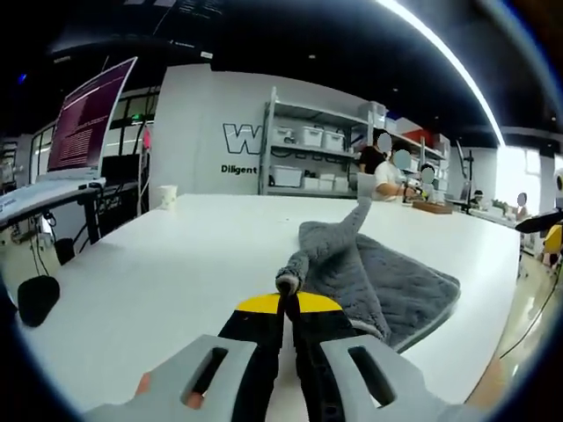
[request] Does the camera see the white paper cup at x=167, y=196 at a greater distance than the spot at pixel x=235, y=172?
[reply] No.
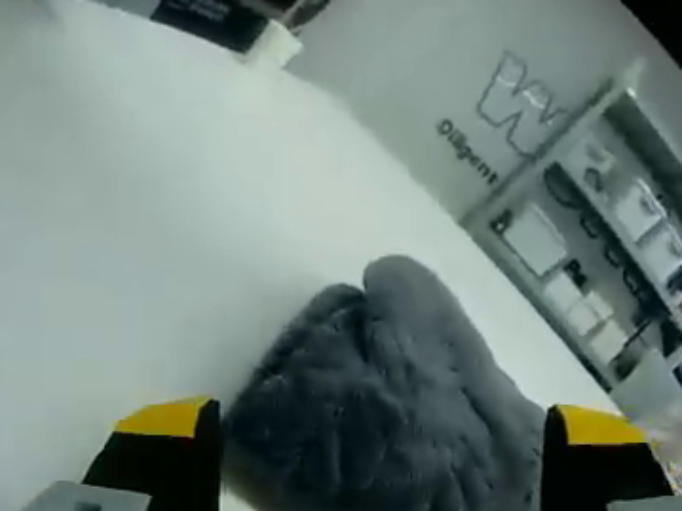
[request] Does the camera see the towel at x=396, y=447 at a greater distance than the spot at pixel x=215, y=228?
[reply] No.
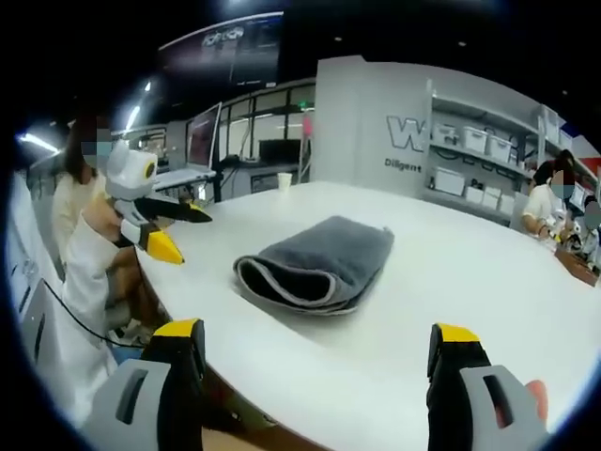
[request] Does the camera see the paper cup at x=284, y=181 at a greater distance than the spot at pixel x=278, y=229?
[reply] Yes.
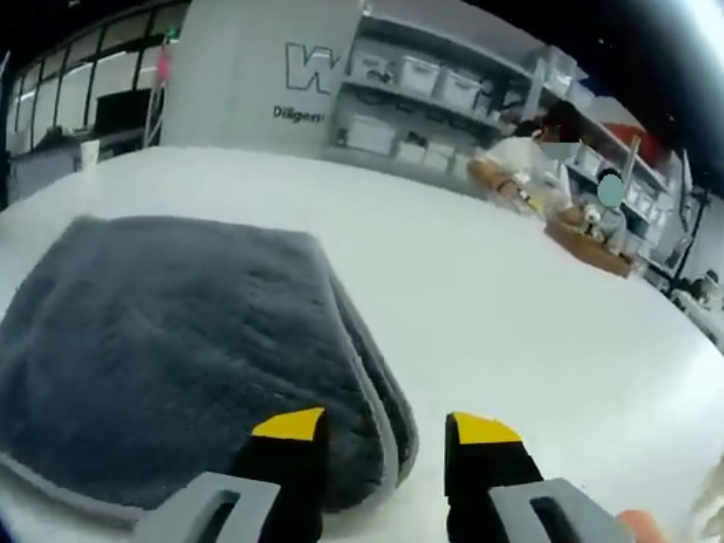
[request] Does the camera see the towel at x=184, y=338 at a greater distance than the spot at pixel x=165, y=377?
[reply] Yes.
